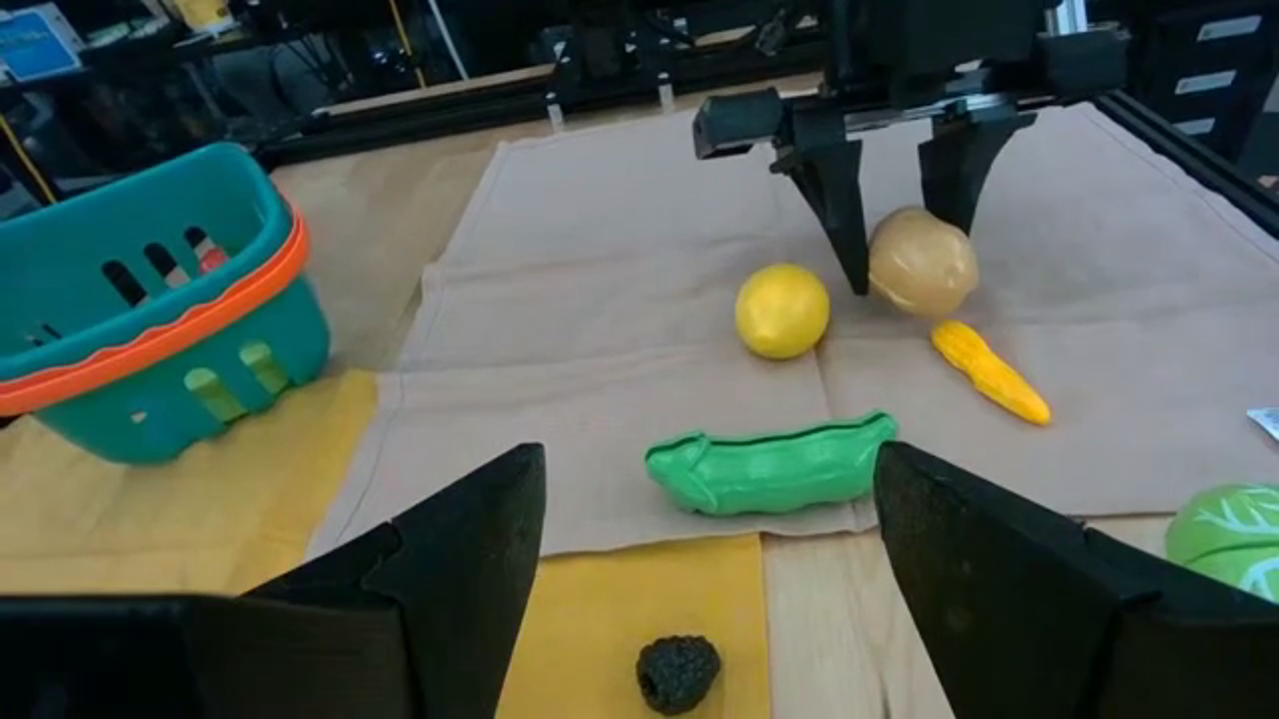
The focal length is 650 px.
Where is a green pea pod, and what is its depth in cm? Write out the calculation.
Position in the image: (774, 460)
Endpoints: (770, 437), (779, 514)
Size in pixels = √((779 - 770)² + (514 - 437)²) = 78 px
True size ≈ 2.9 cm
Distance from the camera = focal length × true size / size in pixels = 650 × 2.9 / 78 = 24.2 cm
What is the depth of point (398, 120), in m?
0.66
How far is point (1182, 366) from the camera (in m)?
0.27
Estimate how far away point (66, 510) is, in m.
0.33
